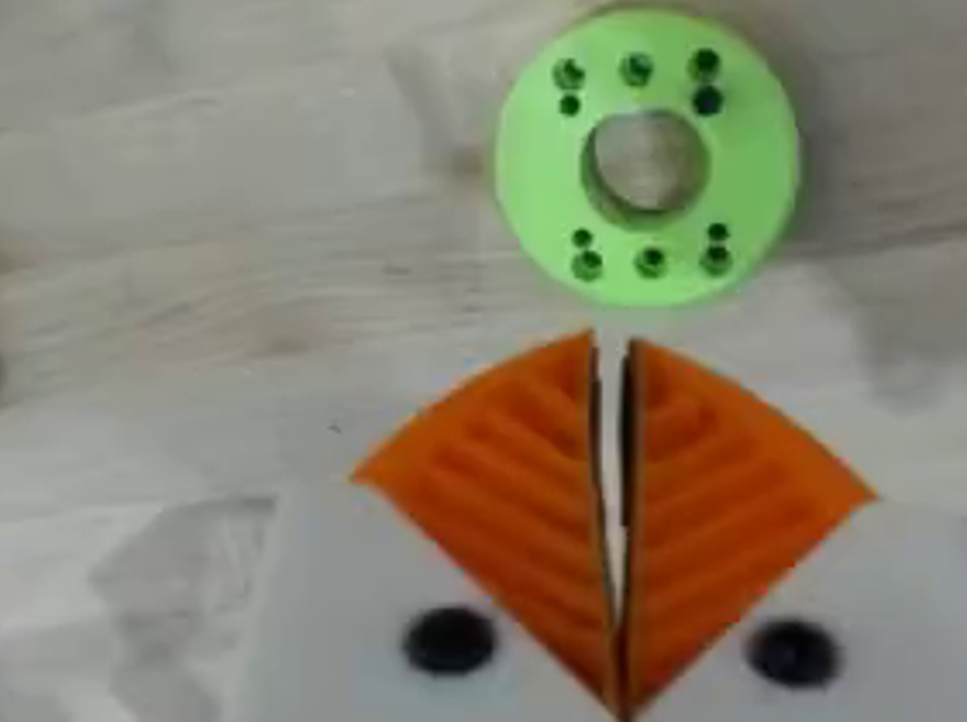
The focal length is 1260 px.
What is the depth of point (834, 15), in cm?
36.1
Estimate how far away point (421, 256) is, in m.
0.40
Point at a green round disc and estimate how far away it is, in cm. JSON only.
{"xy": [648, 60], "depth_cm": 35.9}
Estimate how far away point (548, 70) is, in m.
0.36
